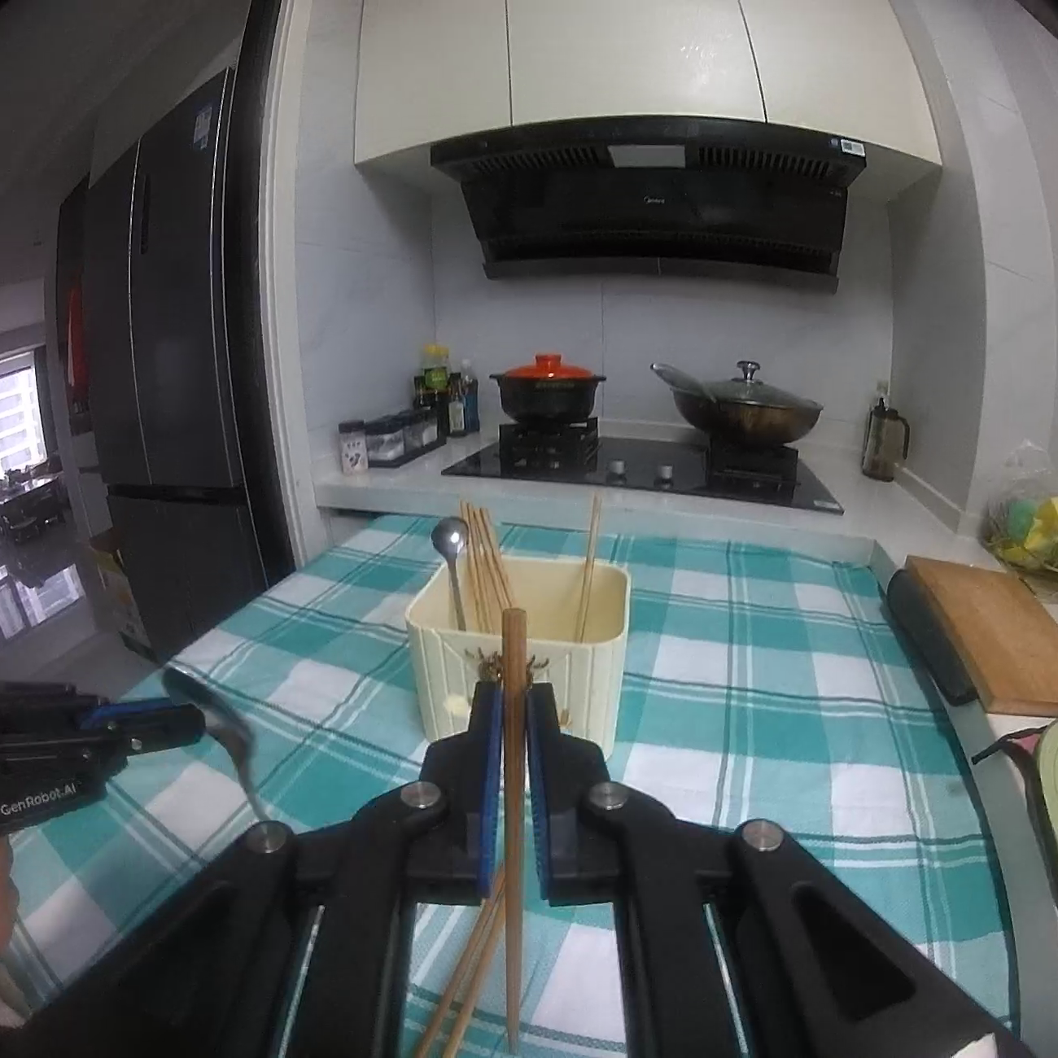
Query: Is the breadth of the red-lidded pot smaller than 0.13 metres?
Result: nope
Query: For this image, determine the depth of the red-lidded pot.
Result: It's 0.953 metres away.
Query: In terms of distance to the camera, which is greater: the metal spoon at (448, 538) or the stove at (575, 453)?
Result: the stove
